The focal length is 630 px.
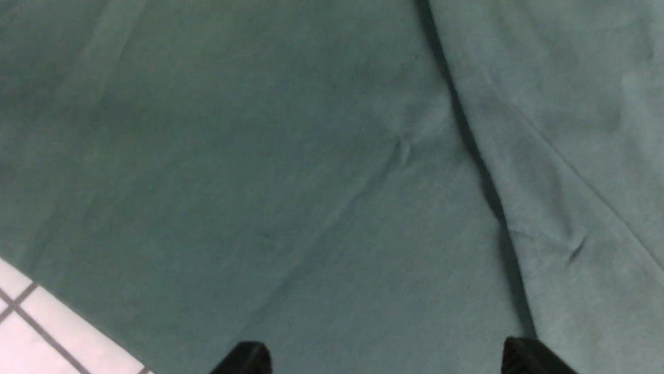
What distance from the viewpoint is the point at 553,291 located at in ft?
0.75

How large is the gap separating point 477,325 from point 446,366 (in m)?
0.02

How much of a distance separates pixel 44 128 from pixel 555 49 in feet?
0.60

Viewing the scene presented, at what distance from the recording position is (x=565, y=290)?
0.753ft

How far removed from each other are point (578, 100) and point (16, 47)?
0.20 metres

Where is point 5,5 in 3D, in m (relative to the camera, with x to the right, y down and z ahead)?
(-0.111, -0.062, 0.229)

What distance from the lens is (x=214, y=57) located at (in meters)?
0.23

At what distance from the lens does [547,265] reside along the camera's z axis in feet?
0.75

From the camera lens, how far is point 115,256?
22.5 cm

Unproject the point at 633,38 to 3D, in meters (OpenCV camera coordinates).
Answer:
(0.113, -0.056, 0.236)

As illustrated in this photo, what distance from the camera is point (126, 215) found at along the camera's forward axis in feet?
0.74

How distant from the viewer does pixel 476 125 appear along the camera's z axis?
0.757 ft

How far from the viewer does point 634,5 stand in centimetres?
23.6

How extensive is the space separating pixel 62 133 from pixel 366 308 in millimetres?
122

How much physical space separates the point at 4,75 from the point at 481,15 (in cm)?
16.8

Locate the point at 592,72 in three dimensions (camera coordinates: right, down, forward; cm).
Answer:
(9.7, -4.3, 23.4)

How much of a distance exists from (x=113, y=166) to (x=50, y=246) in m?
0.04

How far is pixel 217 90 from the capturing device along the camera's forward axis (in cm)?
23.0
